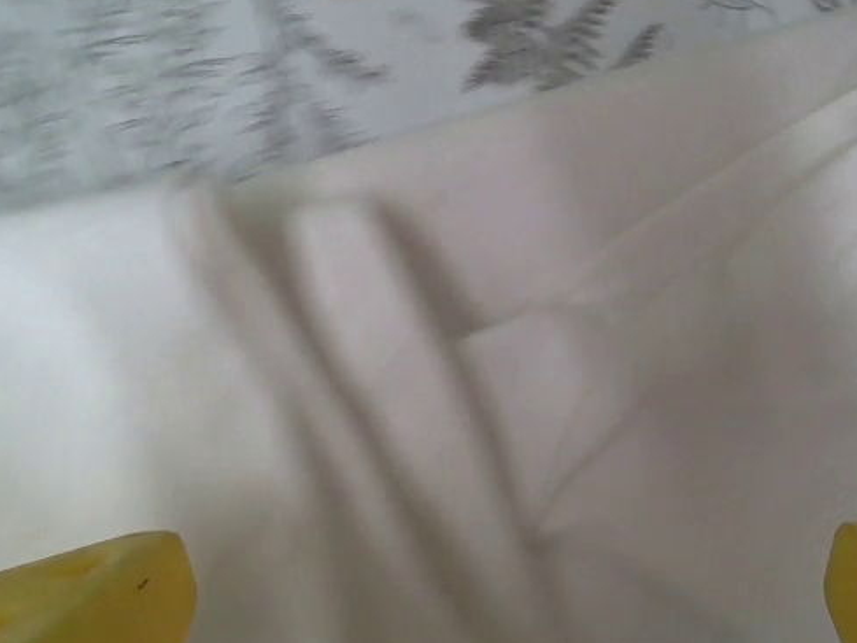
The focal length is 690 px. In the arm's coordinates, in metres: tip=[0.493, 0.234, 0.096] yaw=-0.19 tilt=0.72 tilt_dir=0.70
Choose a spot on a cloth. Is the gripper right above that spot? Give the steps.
Cloth: at (510, 437)
Going straight down, the gripper lands at: (352, 484)
Offset right in the picture ≈ 0.041 m
Offset up in the picture ≈ 0.008 m
Picture right, in the arm's axes = (cos(yaw), sin(yaw)) = (cos(-0.19), sin(-0.19)) = (0.982, -0.189)
Picture up, in the arm's axes = (-sin(yaw), cos(yaw)) = (0.189, 0.982)
Move = offset right * picture right + offset up * picture up = 0.041 * (0.982, -0.189) + 0.008 * (0.189, 0.982) = (0.042, 0.000) m
New position = tip + move = (0.493, 0.234) + (0.042, 0.000) = (0.535, 0.234) m
Distance to move = sqrt(0.042^2 + 0.000^2) = 0.042 m
Lined up (within 0.02 m)? 0.042 >= 0.02, so no
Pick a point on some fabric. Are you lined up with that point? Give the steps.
Fabric: at (137, 30)
Going straight down, the gripper lands at: (352, 484)
Offset right in the picture ≈ -0.048 m
Offset up in the picture ≈ 0.100 m
Picture right, in the arm's axes = (cos(yaw), sin(yaw)) = (cos(-0.19), sin(-0.19)) = (0.982, -0.189)
Picture up, in the arm's axes = (-sin(yaw), cos(yaw)) = (0.189, 0.982)
Move = offset right * picture right + offset up * picture up = -0.048 * (0.982, -0.189) + 0.100 * (0.189, 0.982) = (-0.028, 0.107) m
New position = tip + move = (0.493, 0.234) + (-0.028, 0.107) = (0.465, 0.341) m
Distance to move = sqrt((-0.028)^2 + 0.107^2) = 0.111 m
Lined up (within 0.02 m)? 0.111 >= 0.02, so no
